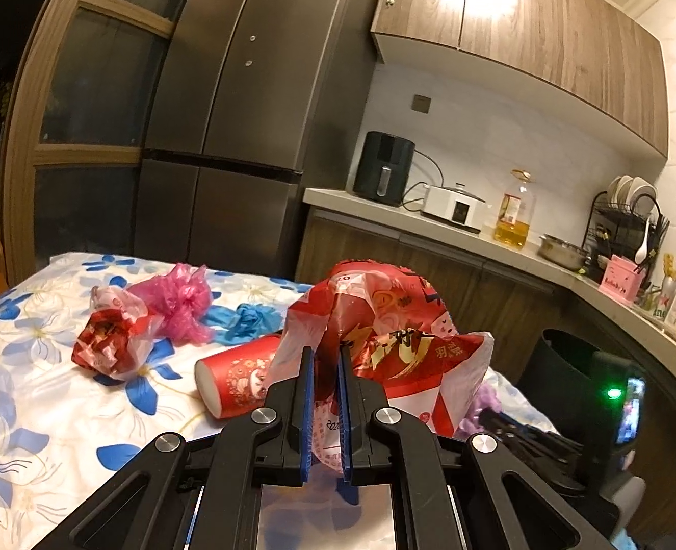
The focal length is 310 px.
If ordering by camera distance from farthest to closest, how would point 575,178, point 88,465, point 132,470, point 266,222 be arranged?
1. point 575,178
2. point 266,222
3. point 88,465
4. point 132,470

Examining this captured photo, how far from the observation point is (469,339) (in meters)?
0.14

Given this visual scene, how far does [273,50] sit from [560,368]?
43.23 inches

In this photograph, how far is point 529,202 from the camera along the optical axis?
3.745 feet

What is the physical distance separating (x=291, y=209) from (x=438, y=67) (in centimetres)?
103.1

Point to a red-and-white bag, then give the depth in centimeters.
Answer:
[395, 333], 14.4 centimeters

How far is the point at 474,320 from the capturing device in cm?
98.6

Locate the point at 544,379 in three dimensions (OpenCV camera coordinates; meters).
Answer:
(0.316, 0.156, 0.378)

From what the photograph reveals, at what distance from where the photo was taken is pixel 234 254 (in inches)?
39.50

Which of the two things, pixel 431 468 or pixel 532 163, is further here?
pixel 532 163

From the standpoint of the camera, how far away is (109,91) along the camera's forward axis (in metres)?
0.81

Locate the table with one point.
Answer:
(23,415)

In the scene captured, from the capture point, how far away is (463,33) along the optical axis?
2.969 feet

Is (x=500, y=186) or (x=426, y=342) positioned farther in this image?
(x=500, y=186)

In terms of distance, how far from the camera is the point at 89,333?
0.684 ft

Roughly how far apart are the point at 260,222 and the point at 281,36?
24.99 inches

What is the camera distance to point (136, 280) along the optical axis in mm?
412

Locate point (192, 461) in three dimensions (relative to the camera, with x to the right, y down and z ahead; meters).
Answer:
(-0.036, 0.047, 0.062)

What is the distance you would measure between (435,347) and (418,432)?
75 millimetres
